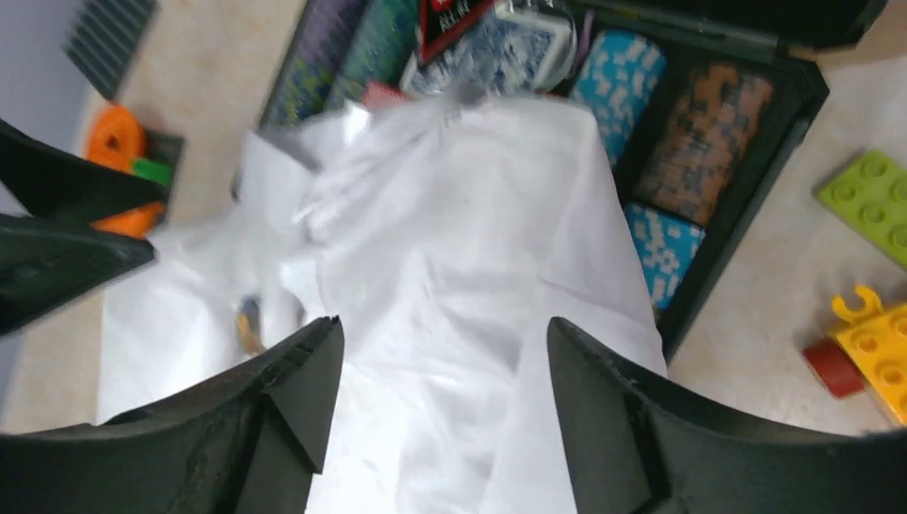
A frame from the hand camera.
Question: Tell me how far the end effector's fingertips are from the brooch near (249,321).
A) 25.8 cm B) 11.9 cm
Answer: A

